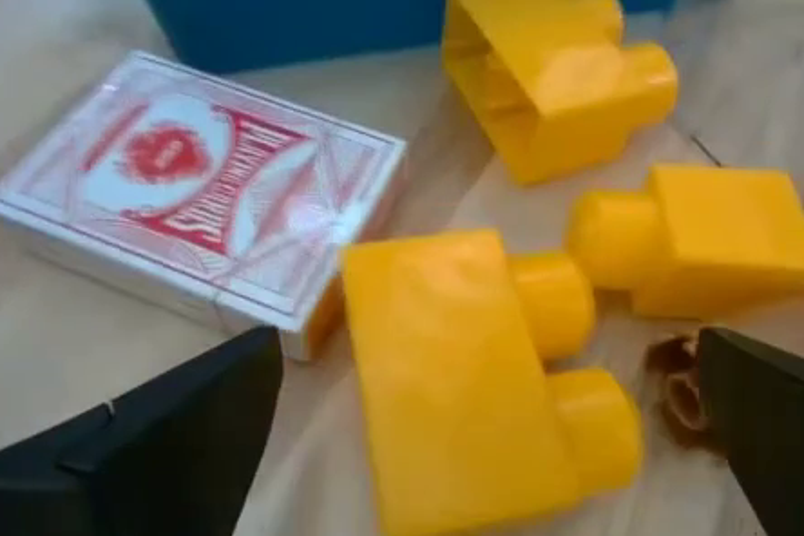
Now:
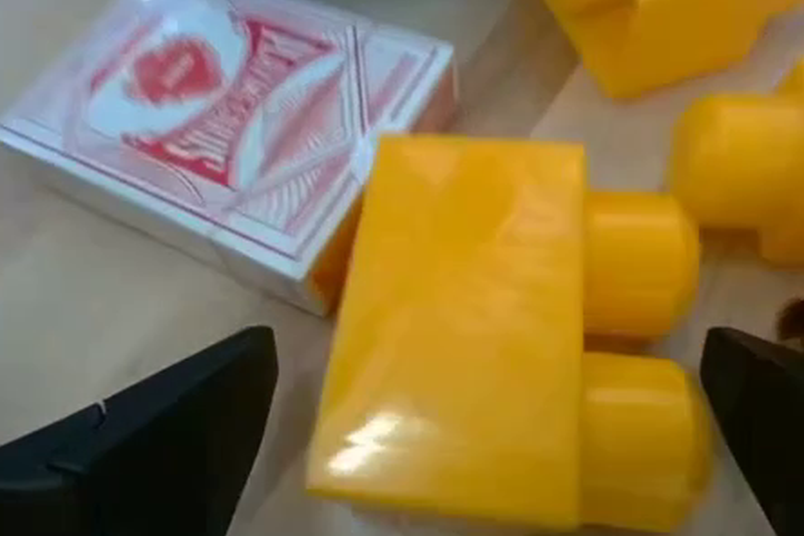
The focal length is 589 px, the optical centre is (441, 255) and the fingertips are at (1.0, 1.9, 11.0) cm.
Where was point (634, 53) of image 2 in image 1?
[538, 153]
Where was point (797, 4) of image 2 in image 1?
[653, 121]
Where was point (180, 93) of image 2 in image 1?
[172, 173]
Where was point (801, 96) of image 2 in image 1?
[654, 194]
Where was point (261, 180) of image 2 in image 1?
[255, 249]
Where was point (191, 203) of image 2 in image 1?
[193, 270]
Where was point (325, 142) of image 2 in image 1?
[306, 218]
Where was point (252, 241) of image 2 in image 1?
[252, 302]
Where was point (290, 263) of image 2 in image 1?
[288, 319]
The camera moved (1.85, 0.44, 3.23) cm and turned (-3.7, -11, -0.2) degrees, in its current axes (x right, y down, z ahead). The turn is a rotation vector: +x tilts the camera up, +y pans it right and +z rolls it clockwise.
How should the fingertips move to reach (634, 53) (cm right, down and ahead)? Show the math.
In image 1: (538, 153)
Lens distortion: small
With the camera's turn undone = (538, 153) rotated by (3.7, 11, 0.2) degrees = (662, 107)
Shift in y = 107 - 53 = 54 px
Pixels from centre = 107 - 255 = -148 px
Depth = (focal length · move down - pixels from centre · move ahead) / shift = (589 · 0.44 - (-148) · 3.23) / 54 = (259.16 - (-478.04)) / 54 = 737.2 / 54 = 13.7 cm
Right of the camera = (x - centre x) · depth / focal length = (634 - 441) · 13.7 / 589 = 4.5 cm
Down from the camera = (y - centre y) · depth / focal length = (53 - 255) · 13.7 / 589 = -4.7 cm
From the fingertips = (right, down, depth) - fingertips = (4.5, -4.7, 13.7) - (1.0, 1.9, 11.0) = (3.5, -6.6, 2.7) cm
Between the fingers? no
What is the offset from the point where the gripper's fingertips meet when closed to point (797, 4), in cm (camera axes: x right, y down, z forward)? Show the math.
In image 1: (653, 121)
Lens distortion: small
With the camera's turn undone = (653, 121) rotated by (3.7, 11, 0.2) degrees = (798, 66)
Shift in y = 66 - 4 = 62 px
Pixels from centre = 66 - 255 = -189 px
Depth = (focal length · move down - pixels from centre · move ahead) / shift = (589 · 0.44 - (-189) · 3.23) / 62 = (259.16 - (-610.47)) / 62 = 869.63 / 62 = 14.0 cm
Right of the camera = (x - centre x) · depth / focal length = (797 - 441) · 14.0 / 589 = 8.5 cm
Down from the camera = (y - centre y) · depth / focal length = (4 - 255) · 14.0 / 589 = -6.0 cm
From the fingertips = (right, down, depth) - fingertips = (8.5, -6.0, 14.0) - (1.0, 1.9, 11.0) = (7.5, -7.9, 3.0) cm
Between the fingers? no
